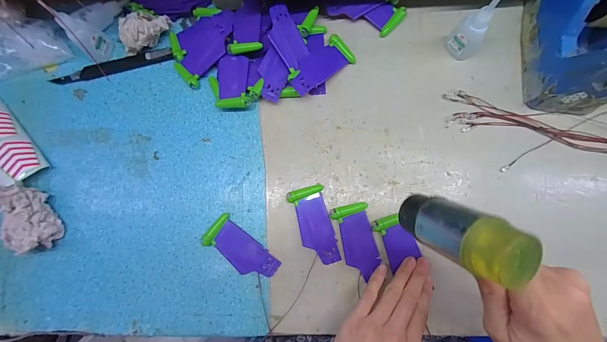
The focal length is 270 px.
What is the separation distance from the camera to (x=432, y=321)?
0.976ft

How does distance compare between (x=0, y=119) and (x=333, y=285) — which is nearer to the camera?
(x=333, y=285)

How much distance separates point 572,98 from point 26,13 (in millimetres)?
688

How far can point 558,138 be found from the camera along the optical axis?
31.8cm

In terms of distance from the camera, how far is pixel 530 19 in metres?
0.329

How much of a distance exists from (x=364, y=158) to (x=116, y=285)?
32.7cm

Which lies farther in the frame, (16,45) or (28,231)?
(16,45)

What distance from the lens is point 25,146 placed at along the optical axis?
33.9cm

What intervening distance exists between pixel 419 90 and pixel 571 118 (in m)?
0.174

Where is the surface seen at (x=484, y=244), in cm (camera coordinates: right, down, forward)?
(9.4, 3.8, 14.3)

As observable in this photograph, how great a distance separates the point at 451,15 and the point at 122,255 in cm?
50.1

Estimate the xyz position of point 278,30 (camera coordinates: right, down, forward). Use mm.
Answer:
(-30, -169, 330)

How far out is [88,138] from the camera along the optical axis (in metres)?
0.348

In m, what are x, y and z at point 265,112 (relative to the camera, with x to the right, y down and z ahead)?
(-0.048, -0.074, 0.346)

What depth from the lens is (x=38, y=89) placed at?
1.180 ft

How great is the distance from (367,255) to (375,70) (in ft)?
0.745

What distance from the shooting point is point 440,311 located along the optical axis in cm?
29.7

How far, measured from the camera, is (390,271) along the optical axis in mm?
306

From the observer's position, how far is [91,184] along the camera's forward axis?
33.9cm

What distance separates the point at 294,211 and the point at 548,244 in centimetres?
28.7
